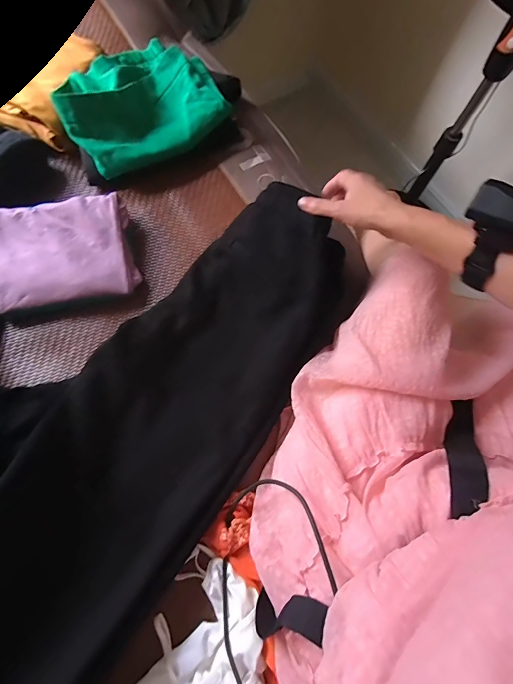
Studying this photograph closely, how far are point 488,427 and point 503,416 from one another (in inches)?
1.06

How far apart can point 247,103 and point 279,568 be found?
74.1 centimetres

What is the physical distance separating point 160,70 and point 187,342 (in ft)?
1.480

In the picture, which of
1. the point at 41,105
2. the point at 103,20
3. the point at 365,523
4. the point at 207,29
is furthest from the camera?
the point at 207,29

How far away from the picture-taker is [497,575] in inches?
6.24

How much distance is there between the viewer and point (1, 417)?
1.332 ft

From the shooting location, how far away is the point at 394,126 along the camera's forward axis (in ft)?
3.632

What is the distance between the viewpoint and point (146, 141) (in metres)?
0.538

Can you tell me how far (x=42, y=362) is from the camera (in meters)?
0.499

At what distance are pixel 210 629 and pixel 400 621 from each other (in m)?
0.289

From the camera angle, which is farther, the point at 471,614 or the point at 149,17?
the point at 149,17

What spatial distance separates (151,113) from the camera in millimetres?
541

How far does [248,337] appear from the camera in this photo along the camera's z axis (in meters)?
0.489

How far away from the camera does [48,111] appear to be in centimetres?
53.3

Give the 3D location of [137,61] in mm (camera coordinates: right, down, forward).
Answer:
(-194, -458, 546)

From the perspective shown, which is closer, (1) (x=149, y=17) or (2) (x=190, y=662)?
(2) (x=190, y=662)

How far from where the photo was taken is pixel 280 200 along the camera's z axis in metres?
0.472

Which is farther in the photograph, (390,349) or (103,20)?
(103,20)

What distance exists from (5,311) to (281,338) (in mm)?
398

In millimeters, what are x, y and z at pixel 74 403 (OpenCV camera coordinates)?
(-242, 82, 444)

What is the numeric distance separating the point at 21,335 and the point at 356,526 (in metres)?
0.526

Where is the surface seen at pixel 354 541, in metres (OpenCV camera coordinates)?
(0.093, 0.189, 0.316)

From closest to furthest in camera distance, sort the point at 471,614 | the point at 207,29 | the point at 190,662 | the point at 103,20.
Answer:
the point at 471,614, the point at 190,662, the point at 103,20, the point at 207,29
